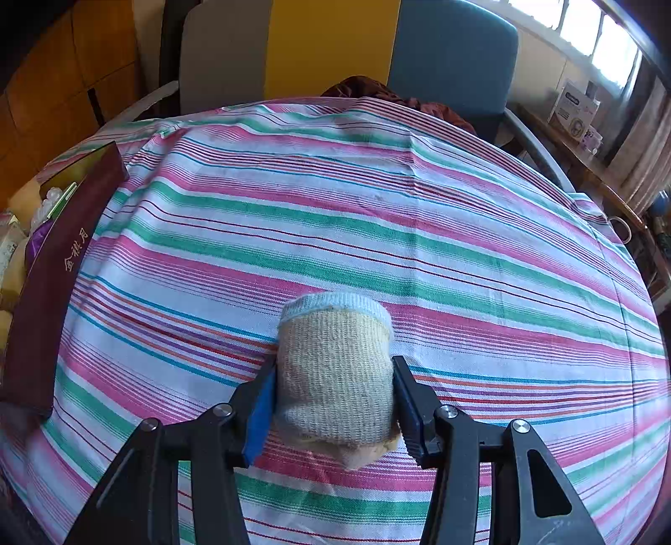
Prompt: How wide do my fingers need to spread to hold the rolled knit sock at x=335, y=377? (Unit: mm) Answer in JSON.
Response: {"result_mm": 49}

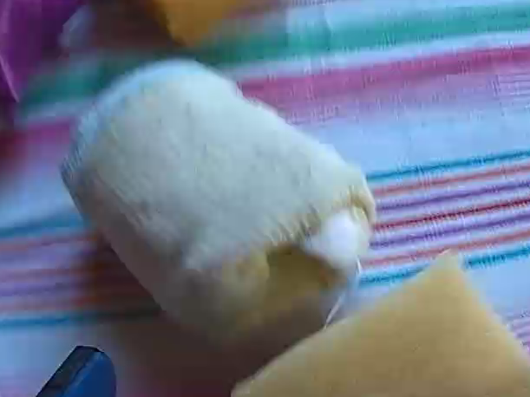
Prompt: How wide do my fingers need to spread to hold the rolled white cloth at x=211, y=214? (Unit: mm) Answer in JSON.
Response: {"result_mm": 54}

